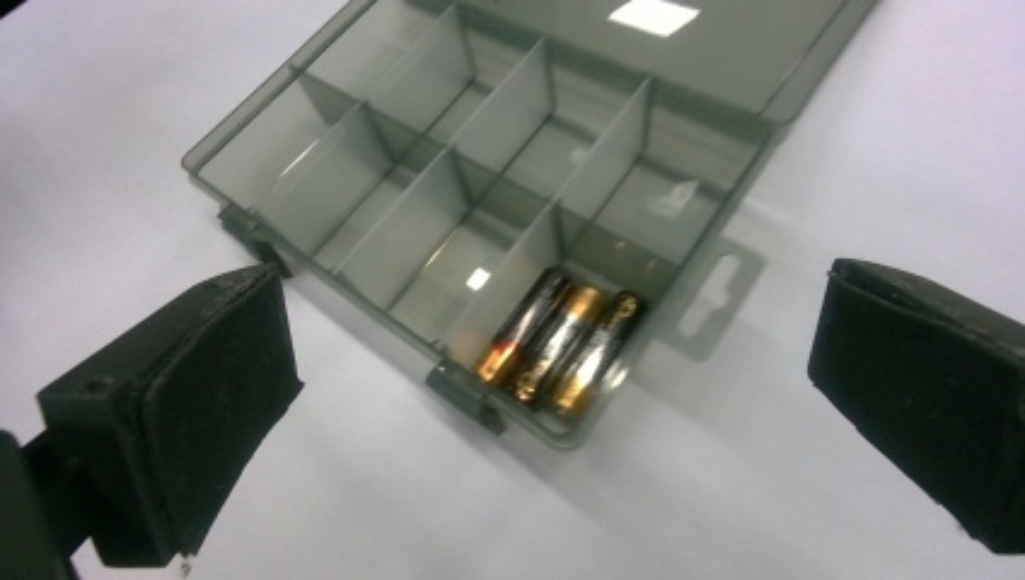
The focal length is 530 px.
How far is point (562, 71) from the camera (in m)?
0.220
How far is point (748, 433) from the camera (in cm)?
17.7
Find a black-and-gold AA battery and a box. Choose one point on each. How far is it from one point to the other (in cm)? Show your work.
Black-and-gold AA battery: pixel (588, 363), depth ≈ 18.4 cm
Box: pixel (482, 141), depth ≈ 21.1 cm
Difference across the image ≈ 9.4 cm
Depth difference = 21.1 − 18.4 = 2.7 cm
Total distance = √(difference across the image² + depth difference²) = √(9.4² + 2.7²) = 9.8 cm
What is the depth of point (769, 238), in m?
0.205
